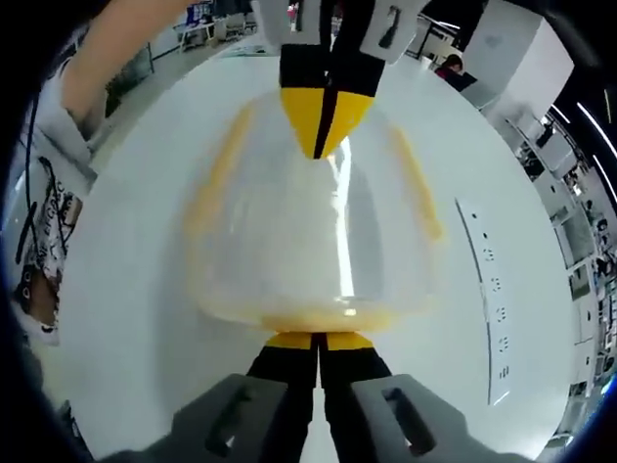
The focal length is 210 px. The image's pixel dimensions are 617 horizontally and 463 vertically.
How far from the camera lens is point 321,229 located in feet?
0.60

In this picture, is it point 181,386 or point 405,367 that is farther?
point 405,367

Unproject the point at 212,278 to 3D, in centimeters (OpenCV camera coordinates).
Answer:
(-7.8, 3.7, 15.1)

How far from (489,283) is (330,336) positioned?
231mm

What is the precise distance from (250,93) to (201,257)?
0.987 feet

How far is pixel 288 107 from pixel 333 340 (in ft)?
0.37

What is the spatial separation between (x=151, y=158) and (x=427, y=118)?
0.51m

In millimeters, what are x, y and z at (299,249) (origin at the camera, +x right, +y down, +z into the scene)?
(-7, 15, 172)

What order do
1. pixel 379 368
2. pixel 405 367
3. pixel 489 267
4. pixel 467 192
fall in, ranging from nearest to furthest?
pixel 379 368, pixel 405 367, pixel 489 267, pixel 467 192

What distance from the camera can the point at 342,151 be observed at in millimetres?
238

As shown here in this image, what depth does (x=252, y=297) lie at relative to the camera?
149mm

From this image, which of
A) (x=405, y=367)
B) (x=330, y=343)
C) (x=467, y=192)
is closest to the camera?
(x=330, y=343)

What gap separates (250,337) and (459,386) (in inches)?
8.18

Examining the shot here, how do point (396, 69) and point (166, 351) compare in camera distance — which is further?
point (396, 69)

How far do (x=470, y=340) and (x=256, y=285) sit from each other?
8.74 inches

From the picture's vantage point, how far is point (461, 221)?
0.21 meters

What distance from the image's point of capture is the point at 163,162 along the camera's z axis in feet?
0.67

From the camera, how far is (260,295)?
0.15 metres

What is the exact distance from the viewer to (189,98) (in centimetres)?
28.6

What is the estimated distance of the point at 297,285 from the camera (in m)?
0.16

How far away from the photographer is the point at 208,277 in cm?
15.1

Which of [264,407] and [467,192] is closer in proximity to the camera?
[264,407]

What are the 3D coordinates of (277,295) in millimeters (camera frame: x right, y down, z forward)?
(-24, 49, 152)
